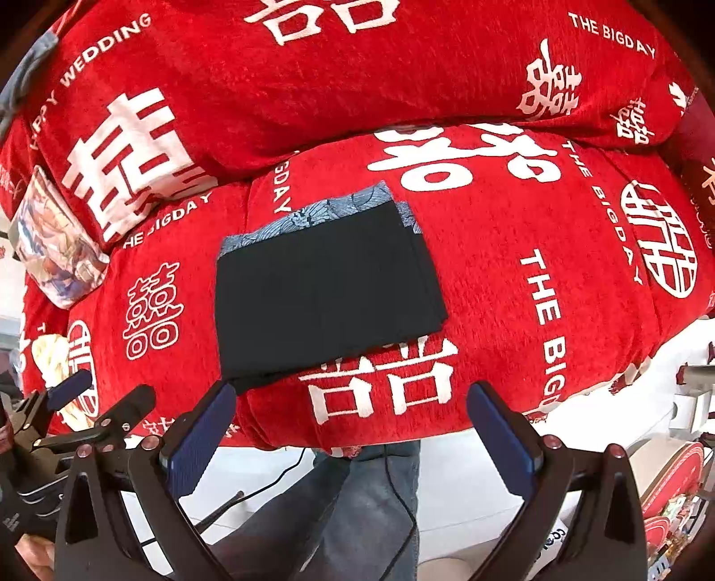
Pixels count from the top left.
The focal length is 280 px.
How far does pixel <388, 117> lie from the point of view of this shot in millimetres?
413 mm
Any idea how far pixel <136, 198> is from pixel <418, 435> in millimetres?
710 mm
Camera distance of pixel <350, 151> in millimetres?
453 mm
